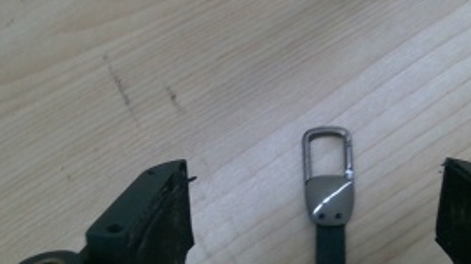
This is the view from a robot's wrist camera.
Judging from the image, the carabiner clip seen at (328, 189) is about 4.3 centimetres long.
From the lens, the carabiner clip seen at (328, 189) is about 16.1 centimetres away.
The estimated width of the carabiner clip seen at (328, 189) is 2.1 centimetres.
